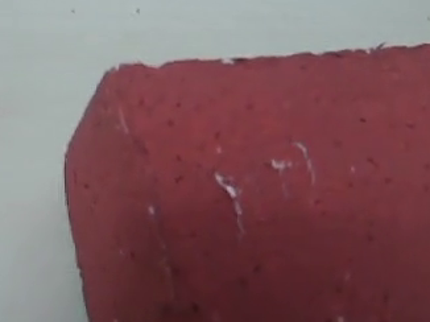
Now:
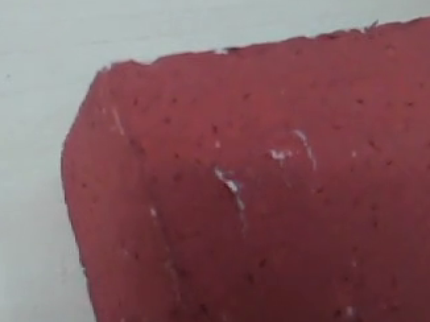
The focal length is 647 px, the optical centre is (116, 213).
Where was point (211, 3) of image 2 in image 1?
[316, 28]
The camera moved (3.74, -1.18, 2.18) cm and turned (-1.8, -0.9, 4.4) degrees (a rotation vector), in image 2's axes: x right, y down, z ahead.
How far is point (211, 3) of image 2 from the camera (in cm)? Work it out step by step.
Match in image 1: (316, 28)
Lens distortion: small
Without the rotation = (316, 28) rotated by (1.8, 0.9, -4.4) degrees = (313, -11)
Shift in x = 313 - 211 = 102 px
Pixels from centre = 313 - 116 = 197 px
Depth = (focal length * move right - pixels from centre * move ahead) / shift = (647 * 3.74 - 197 * 2.18) / 102 = (2419.78 - 429.46) / 102 = 1990.32 / 102 = 19.5 cm
